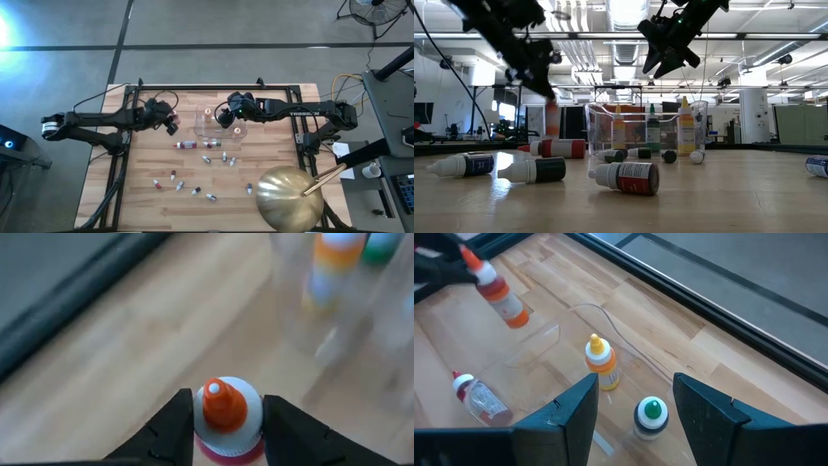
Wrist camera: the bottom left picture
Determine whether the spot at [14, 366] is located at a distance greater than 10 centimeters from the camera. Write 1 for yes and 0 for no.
1

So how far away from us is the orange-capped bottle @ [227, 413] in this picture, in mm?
90

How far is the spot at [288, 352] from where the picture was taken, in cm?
25.8

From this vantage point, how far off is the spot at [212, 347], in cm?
27.1

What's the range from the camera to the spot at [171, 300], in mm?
305

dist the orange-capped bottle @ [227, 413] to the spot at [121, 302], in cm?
25.4

